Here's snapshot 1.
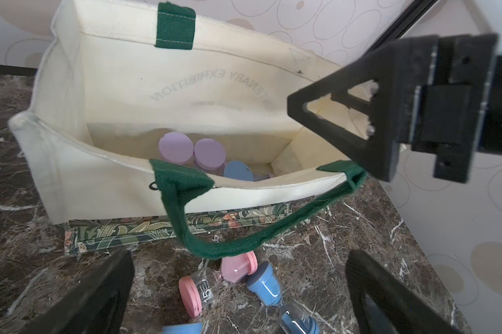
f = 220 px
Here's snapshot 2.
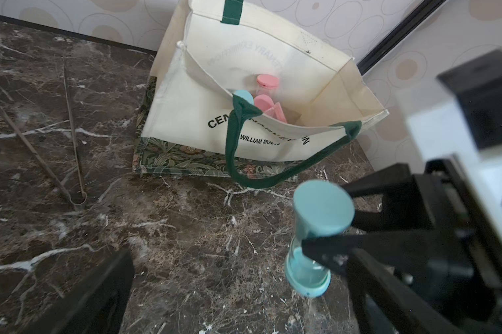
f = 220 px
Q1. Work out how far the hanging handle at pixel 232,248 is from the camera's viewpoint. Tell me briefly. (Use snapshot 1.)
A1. Roughly 25.3 cm.

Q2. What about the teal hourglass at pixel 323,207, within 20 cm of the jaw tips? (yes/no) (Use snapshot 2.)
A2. yes

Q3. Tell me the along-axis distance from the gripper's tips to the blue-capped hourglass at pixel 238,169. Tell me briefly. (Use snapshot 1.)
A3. 18.9 cm forward.

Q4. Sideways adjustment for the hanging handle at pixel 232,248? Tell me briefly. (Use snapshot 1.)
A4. About 0.6 cm to the left.

